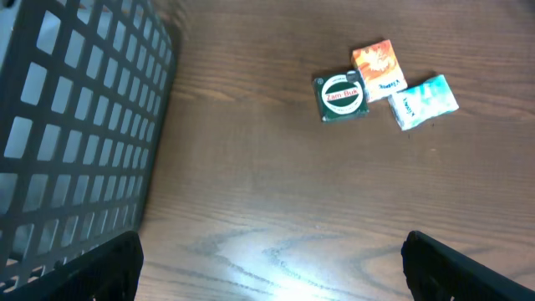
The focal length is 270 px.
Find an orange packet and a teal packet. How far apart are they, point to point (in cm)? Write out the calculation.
Orange packet: at (378, 68), depth ≈ 37.0 cm
Teal packet: at (424, 100), depth ≈ 35.4 cm
Offset across the image ≈ 7.1 cm
Depth offset = 37.0 − 35.4 = 1.6 cm
Straight-line distance = √(offset across the image² + depth offset²) = √(7.1² + 1.6²) = 7.3 cm
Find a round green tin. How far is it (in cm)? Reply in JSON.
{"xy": [342, 97], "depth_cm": 37.1}
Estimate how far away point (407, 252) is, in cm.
8.9
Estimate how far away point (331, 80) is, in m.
0.375
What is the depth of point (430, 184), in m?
0.373
